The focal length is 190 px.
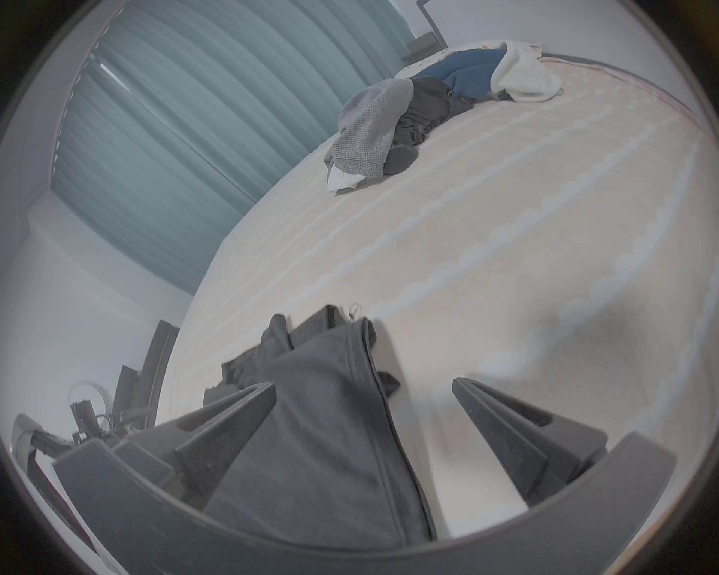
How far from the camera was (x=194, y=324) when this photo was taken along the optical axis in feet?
1.909

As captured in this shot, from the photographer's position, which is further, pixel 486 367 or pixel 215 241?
pixel 215 241

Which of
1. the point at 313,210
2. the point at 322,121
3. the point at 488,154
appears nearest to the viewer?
the point at 488,154

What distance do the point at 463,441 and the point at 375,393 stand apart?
0.058 metres

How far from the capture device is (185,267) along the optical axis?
1713 millimetres

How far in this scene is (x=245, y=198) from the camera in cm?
137.1

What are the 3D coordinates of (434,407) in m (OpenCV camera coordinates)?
(0.045, 0.070, 0.099)

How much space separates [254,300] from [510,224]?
37.3 centimetres

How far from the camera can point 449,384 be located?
0.335 feet

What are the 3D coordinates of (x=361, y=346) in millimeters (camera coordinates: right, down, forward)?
(1, 37, 122)

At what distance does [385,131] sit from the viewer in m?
0.233

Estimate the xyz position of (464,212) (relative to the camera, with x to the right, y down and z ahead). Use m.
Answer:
(0.096, -0.069, 0.157)

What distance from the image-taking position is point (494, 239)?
0.422 ft

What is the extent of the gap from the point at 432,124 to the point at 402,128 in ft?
0.284

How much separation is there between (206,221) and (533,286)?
2.077m

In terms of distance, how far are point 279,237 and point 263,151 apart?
1252mm

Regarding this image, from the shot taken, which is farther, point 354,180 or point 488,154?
point 354,180

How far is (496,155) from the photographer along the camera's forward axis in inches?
6.50

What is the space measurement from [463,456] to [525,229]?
15.7cm

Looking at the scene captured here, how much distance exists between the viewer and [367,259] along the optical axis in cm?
19.9

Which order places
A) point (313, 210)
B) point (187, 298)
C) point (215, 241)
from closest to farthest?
1. point (313, 210)
2. point (215, 241)
3. point (187, 298)

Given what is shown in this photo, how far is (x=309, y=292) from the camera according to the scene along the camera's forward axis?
23.0 centimetres
